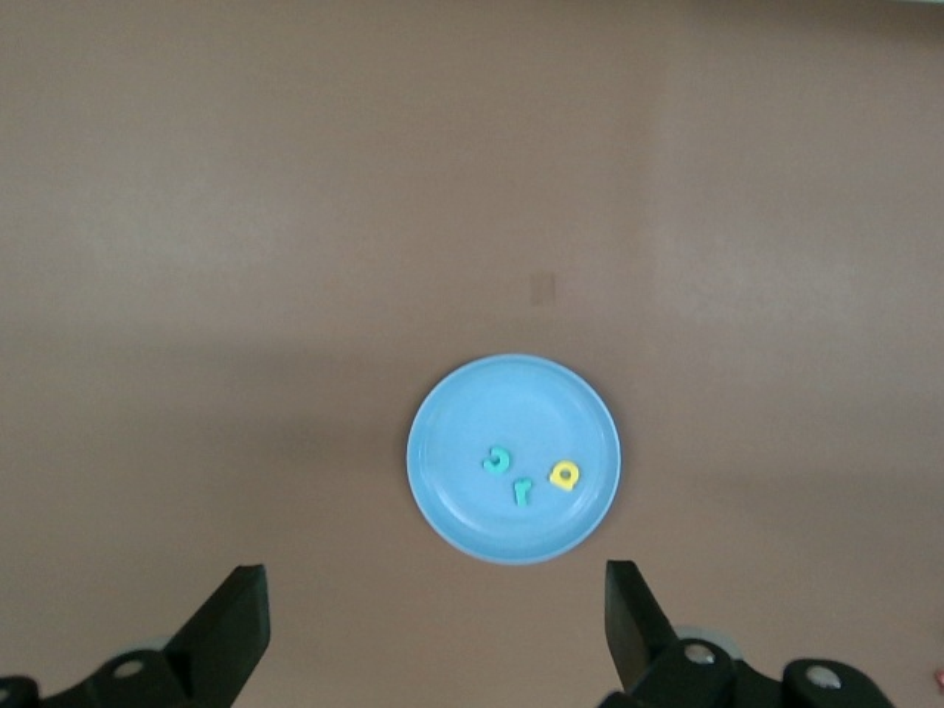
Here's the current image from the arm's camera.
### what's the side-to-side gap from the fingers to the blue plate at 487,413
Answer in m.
right 0.020

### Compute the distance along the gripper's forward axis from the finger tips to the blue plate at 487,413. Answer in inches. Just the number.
15.1

